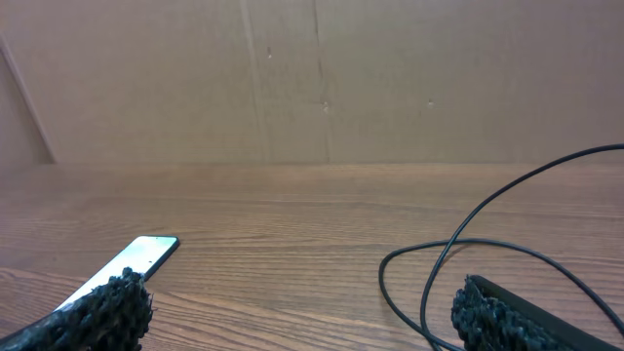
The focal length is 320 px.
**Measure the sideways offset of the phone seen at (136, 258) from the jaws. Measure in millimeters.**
233 millimeters to the left.

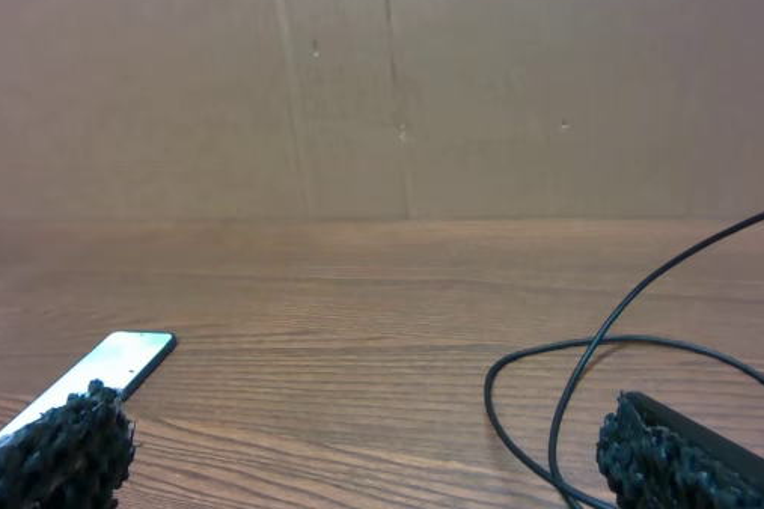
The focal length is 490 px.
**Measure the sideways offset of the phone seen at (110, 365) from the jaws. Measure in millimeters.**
235 millimeters to the left.

